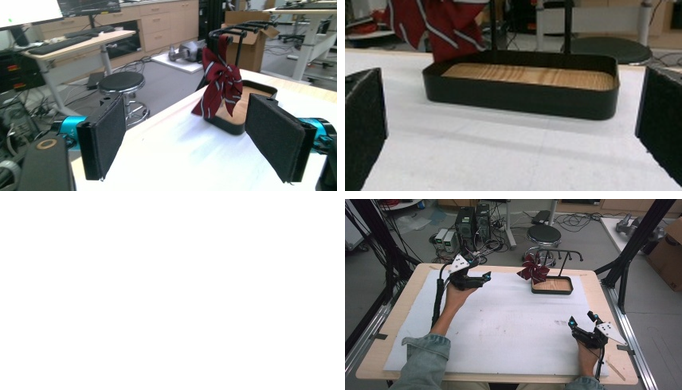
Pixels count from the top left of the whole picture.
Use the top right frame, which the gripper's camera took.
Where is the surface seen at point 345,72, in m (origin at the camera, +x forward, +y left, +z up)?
(0.425, 0.237, 0.032)

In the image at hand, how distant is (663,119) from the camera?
96 millimetres

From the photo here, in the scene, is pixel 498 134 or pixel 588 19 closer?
pixel 498 134

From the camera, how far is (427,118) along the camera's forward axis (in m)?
0.308

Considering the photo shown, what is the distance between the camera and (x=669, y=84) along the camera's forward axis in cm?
9.3

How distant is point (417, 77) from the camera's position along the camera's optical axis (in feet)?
1.330

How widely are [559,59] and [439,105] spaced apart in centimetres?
15.1

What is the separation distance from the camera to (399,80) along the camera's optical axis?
39.6cm

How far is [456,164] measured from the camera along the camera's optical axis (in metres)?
0.245

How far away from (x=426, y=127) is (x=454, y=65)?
0.128 meters

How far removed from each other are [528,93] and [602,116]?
0.068 metres

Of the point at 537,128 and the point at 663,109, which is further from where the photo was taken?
the point at 537,128

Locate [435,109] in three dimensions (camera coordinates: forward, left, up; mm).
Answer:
(325, 81, -14)

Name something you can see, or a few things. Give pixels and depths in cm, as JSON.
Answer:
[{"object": "bow", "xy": [435, 0], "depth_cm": 33.0}, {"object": "tray", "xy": [519, 91], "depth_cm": 30.6}]

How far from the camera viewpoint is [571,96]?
0.295m

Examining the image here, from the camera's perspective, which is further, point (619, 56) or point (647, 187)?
point (619, 56)

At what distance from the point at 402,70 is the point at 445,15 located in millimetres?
133

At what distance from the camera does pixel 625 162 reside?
0.248 metres
